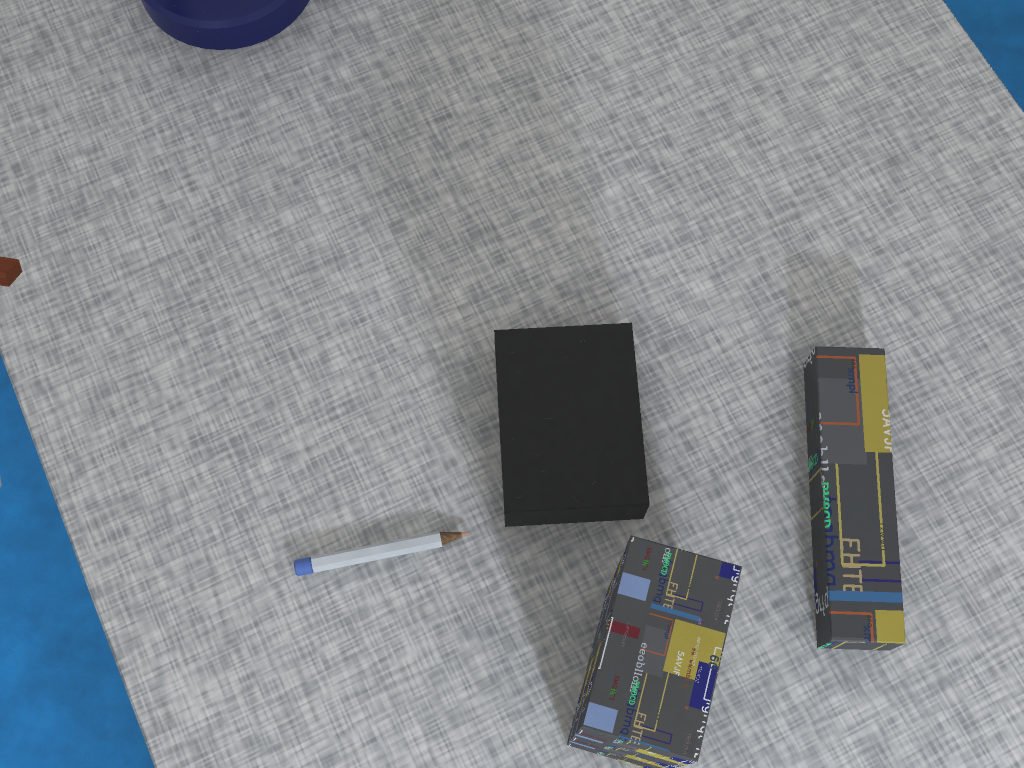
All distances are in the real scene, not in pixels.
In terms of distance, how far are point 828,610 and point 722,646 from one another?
170mm

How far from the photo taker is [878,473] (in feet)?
2.596

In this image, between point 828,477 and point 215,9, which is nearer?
point 828,477

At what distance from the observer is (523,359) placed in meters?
0.813

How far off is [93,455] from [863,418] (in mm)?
520

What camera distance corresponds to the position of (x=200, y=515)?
82.1 centimetres

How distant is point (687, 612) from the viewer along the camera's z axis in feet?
2.055

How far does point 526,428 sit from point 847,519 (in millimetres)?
214

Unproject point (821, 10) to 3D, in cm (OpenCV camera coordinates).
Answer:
(24.2, -29.2, 95.4)

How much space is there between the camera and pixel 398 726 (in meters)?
0.775

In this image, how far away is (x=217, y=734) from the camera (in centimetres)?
77.4

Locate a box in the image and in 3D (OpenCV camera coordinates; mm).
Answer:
[655, 656], at (73, 138, 619)

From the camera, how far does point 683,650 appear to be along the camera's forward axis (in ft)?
2.034

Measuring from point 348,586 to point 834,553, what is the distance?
1.034 feet

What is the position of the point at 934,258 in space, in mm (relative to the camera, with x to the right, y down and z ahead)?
(306, -91, 883)

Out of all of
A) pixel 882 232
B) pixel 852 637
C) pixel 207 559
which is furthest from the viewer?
pixel 882 232

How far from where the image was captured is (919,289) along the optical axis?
2.871 feet

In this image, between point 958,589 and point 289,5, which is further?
point 289,5
